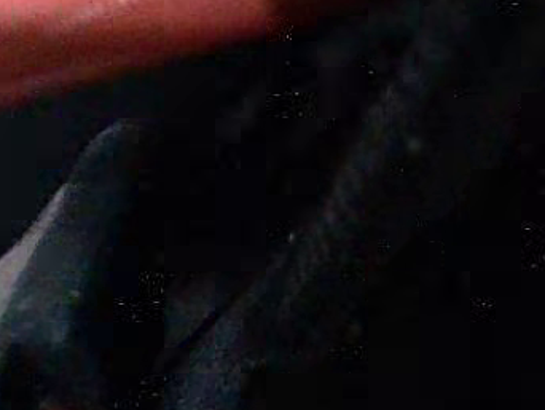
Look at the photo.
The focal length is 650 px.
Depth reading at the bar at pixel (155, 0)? Approximately 6cm.
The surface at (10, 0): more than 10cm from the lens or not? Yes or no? No.
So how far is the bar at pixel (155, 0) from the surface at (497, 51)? Approximately 4cm.
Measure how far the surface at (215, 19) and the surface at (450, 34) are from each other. Approximately 3cm.
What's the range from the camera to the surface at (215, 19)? Approximately 6cm.
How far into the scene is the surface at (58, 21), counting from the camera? Approximately 6cm.
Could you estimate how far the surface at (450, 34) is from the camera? Approximately 7cm.
